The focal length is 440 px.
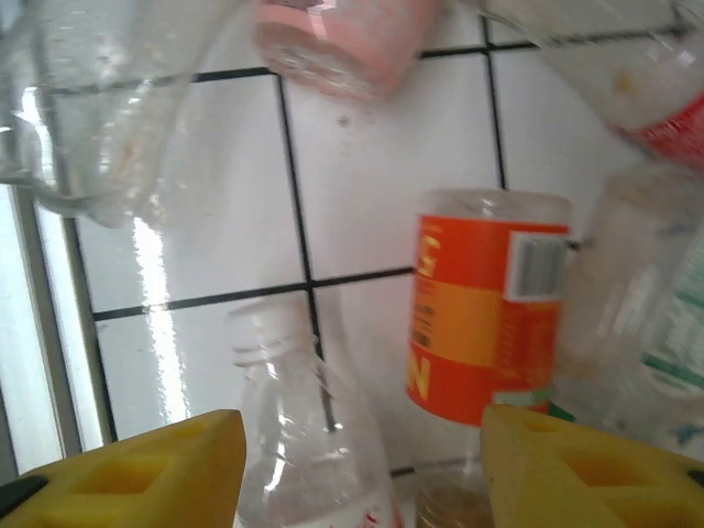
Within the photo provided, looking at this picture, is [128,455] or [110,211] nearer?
[128,455]

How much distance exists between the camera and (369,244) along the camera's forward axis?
20.6 cm

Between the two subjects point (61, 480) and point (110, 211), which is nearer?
point (61, 480)

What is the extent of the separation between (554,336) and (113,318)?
0.618ft

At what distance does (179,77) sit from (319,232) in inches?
3.65

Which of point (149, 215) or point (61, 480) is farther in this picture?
point (149, 215)

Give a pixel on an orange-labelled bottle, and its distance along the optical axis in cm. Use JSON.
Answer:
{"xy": [484, 319], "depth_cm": 15.4}

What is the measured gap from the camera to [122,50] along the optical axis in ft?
0.620

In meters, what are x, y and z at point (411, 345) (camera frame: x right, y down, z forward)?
(0.025, 0.032, 0.179)

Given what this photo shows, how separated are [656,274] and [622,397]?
5.1cm

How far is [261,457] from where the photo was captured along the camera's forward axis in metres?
0.195

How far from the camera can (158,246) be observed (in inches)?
7.75

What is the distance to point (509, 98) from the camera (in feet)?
0.682

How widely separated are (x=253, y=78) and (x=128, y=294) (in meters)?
0.113

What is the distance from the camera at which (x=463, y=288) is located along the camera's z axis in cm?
15.6

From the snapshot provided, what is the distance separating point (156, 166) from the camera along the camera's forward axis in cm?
19.4

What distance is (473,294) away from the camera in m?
0.154

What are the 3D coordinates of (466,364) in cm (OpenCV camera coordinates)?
(4.2, 3.5, 15.8)

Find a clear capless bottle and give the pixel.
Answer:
(309, 435)
